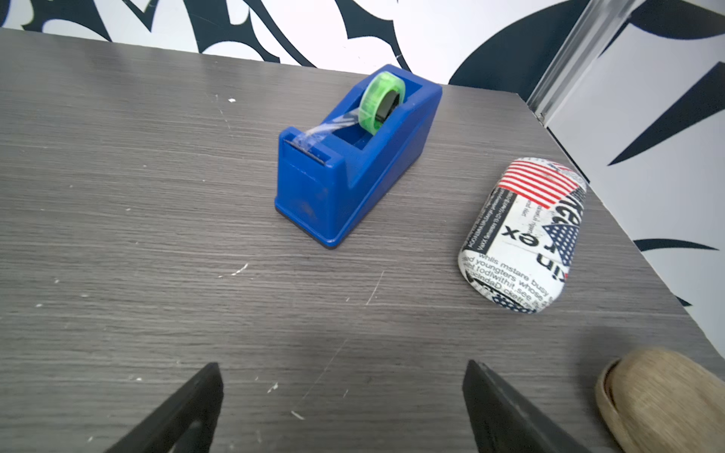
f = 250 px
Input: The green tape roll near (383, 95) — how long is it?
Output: 4.5 cm
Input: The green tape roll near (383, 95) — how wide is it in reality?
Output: 2.5 cm
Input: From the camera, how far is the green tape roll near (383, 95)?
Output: 18.8 cm
